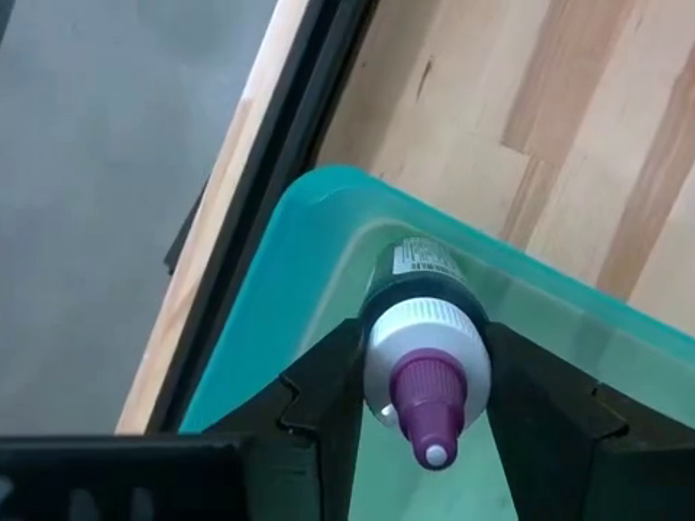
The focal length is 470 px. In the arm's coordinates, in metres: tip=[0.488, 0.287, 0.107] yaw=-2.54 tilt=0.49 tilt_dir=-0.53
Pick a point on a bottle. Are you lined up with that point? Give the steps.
Bottle: at (423, 316)
Spot straight below the gripper: (433, 346)
Offset right in the image ≈ 0.000 m
Offset up in the image ≈ 0.007 m
Image right, in the arm's axes = (cos(yaw), sin(yaw)) = (cos(-2.54), sin(-2.54)) = (-0.824, -0.566)
Image up, in the arm's axes = (-sin(yaw), cos(yaw)) = (0.566, -0.824)
Move = offset right × image right + offset up × image up = 0.000 × (-0.824, -0.566) + 0.007 × (0.566, -0.824) = (0.004, -0.006) m
Goal = tip + move = (0.488, 0.287) + (0.004, -0.006) = (0.492, 0.281) m
Length of the move = √(0.004² + (-0.006)²) = 0.007 m
Lined up (within 0.02 m)? 0.007 < 0.02, so yes
